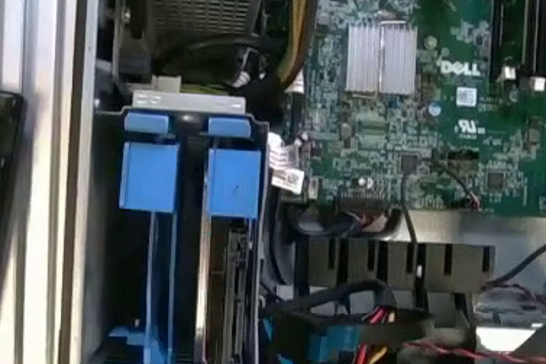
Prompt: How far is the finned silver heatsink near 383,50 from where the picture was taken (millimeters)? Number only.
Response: 360

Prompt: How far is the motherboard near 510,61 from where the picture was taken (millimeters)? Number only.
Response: 352

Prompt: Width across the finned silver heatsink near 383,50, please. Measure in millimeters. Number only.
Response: 45

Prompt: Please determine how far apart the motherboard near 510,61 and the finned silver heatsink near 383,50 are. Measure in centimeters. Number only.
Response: 7.8

